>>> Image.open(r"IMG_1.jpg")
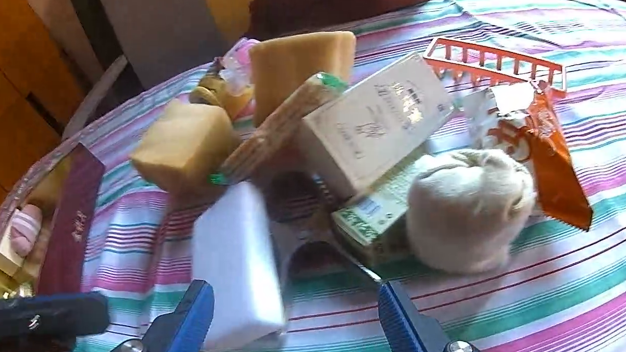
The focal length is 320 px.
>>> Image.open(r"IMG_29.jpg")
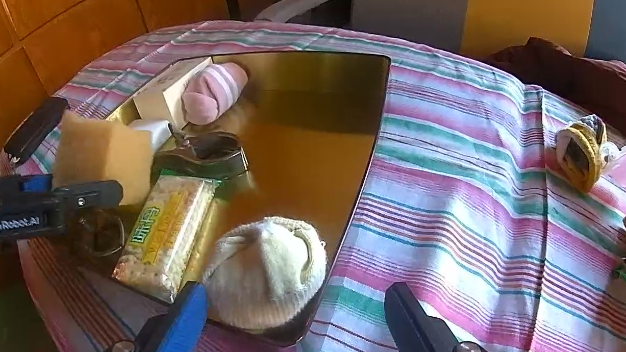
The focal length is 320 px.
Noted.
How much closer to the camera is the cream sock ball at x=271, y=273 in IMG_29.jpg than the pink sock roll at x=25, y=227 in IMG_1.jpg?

23.8 cm

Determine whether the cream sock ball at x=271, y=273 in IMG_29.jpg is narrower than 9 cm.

Yes

